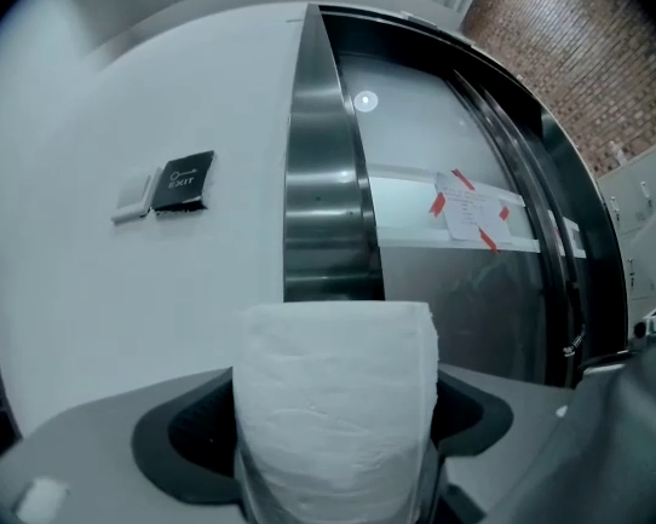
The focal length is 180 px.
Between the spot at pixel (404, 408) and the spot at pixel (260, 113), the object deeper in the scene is the spot at pixel (260, 113).
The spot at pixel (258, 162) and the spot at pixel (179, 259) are 16.4 cm apart.
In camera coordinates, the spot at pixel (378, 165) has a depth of 47.5 cm.
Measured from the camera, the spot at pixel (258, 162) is 23.2 cm away.
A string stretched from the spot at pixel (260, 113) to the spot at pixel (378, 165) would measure 33.3 cm.
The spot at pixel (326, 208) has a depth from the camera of 16.9 cm.
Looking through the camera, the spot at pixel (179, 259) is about 19.0 cm away.
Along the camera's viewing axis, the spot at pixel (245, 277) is 19.3 cm out.
